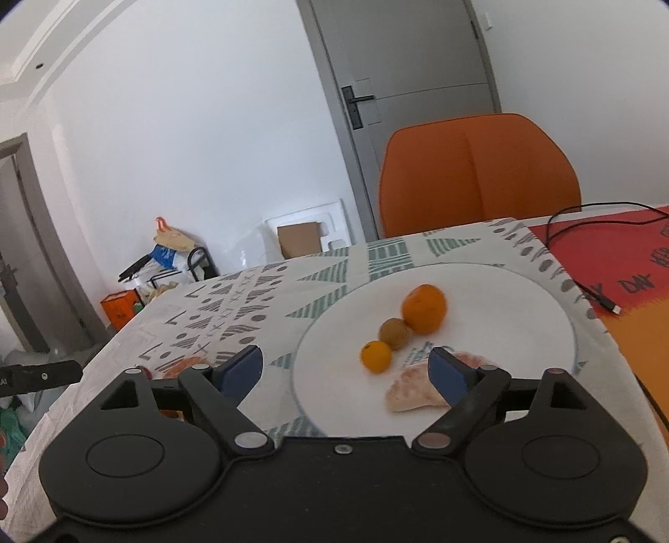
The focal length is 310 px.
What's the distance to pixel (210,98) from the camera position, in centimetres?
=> approx. 143.0 centimetres
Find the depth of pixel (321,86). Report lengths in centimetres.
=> approx. 137.6 centimetres
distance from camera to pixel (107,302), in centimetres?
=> approx. 203.8 centimetres
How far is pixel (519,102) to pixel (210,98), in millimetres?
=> approx. 1594 millimetres
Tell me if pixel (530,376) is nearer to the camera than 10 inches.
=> yes
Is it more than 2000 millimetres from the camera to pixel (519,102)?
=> no
